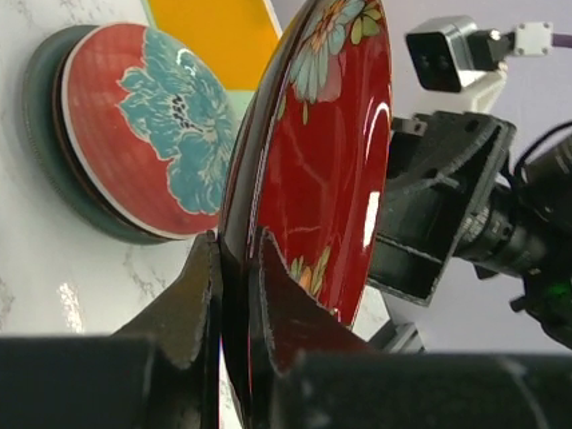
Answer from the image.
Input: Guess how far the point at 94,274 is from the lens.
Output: about 43.5cm
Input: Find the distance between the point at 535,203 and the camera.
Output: about 32.9cm
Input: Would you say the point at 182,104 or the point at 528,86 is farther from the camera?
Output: the point at 528,86
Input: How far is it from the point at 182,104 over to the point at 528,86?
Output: about 51.1cm
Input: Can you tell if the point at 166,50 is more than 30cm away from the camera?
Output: yes
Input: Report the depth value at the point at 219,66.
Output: about 65.7cm
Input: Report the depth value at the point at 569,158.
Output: about 31.2cm
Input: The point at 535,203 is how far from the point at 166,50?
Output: about 37.3cm
